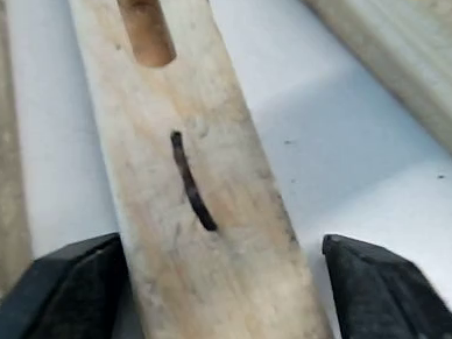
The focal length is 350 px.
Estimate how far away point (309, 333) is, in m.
0.08
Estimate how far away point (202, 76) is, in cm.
9.4
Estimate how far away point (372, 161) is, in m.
0.11
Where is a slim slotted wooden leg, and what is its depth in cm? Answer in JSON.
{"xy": [174, 136], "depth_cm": 8.9}
